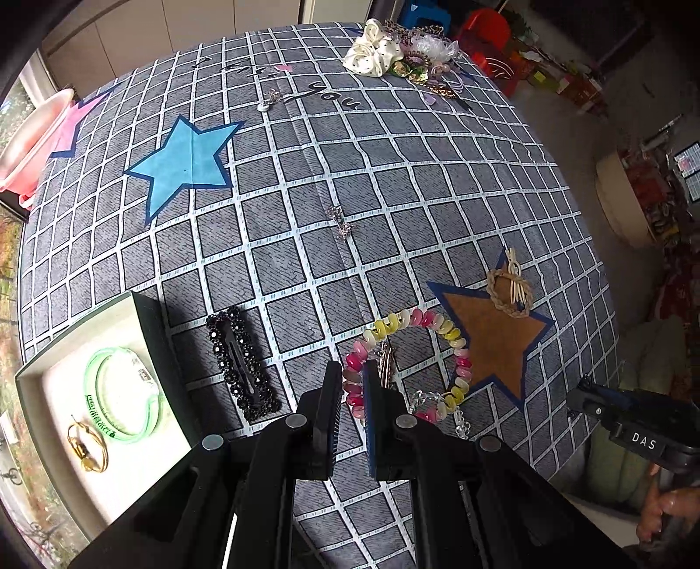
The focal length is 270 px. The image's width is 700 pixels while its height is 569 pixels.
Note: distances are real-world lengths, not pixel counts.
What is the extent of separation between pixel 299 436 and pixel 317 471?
1.2cm

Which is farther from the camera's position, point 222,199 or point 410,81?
point 410,81

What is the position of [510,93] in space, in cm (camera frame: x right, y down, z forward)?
(101.8, -132.9, 113.4)

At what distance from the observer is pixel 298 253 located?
20.2cm

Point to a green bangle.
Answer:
(121,395)

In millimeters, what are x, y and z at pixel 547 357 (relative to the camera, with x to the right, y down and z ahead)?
(213, 64, 234)

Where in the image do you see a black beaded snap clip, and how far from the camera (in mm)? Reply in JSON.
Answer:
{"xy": [242, 363], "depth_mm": 174}

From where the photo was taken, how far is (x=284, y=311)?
19.3 centimetres

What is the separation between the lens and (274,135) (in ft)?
0.71

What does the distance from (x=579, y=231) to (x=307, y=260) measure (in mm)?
394

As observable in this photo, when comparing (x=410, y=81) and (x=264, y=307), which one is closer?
(x=264, y=307)

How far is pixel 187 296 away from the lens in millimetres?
179

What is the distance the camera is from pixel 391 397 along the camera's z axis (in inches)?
3.71

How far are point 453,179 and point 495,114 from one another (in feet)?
0.70

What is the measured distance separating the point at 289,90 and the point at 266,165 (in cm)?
11.9

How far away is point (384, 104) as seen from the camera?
25.4cm

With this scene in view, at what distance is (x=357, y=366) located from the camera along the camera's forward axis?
0.421 feet

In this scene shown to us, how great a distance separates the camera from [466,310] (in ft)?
0.73

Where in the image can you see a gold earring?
(87, 447)

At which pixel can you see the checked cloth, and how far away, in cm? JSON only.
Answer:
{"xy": [394, 174], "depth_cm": 23.3}

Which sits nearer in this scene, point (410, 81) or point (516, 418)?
point (516, 418)

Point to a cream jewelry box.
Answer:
[64,381]
